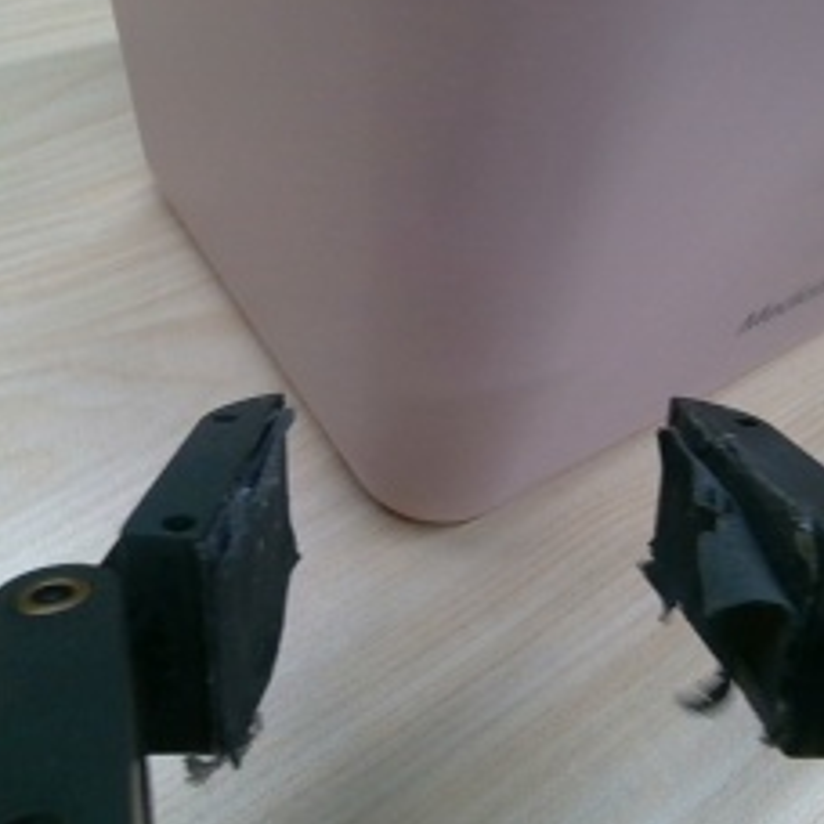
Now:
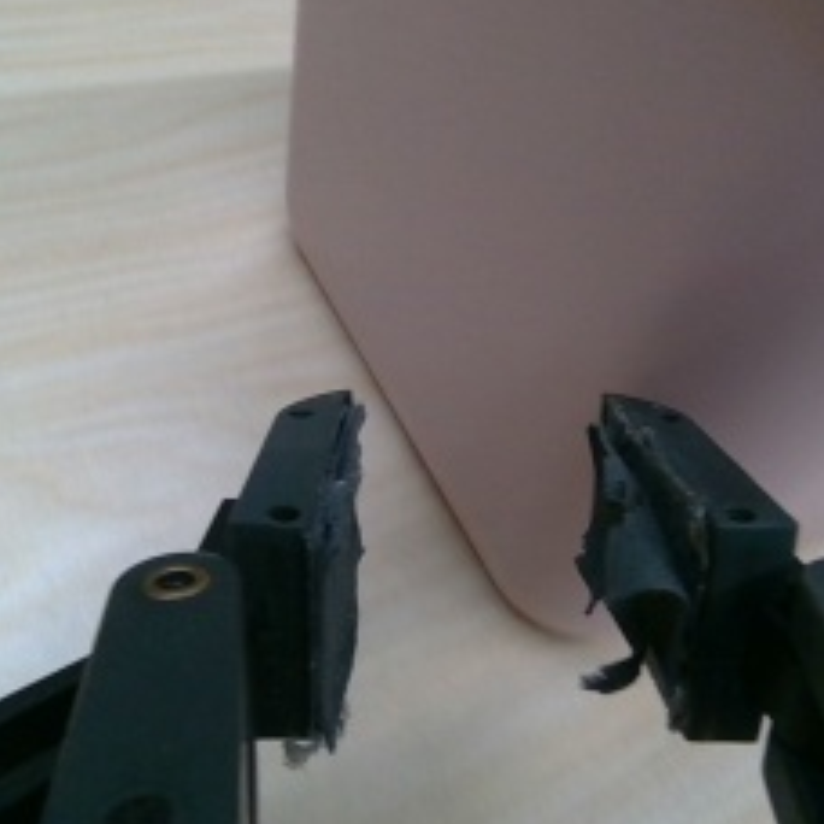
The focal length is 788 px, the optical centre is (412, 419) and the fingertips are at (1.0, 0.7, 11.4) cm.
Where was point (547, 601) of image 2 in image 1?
[429, 501]
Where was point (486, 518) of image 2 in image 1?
[362, 443]
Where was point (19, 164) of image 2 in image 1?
out of view
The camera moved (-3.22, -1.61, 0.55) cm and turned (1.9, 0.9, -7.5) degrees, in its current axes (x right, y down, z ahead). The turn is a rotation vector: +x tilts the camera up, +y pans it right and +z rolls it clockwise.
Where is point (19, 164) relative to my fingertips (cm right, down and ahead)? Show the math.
In image 1: out of view, so can't triangulate
Depth ~ 21.6 cm
Right of the camera ~ -10.9 cm
Down from the camera ~ -7.1 cm
From the fingertips = (right, down, depth) - fingertips = (-10.9, -7.1, 21.6) - (1.0, 0.7, 11.4) = (-11.9, -7.8, 10.2) cm
Would closing now pinch that exact spot? no
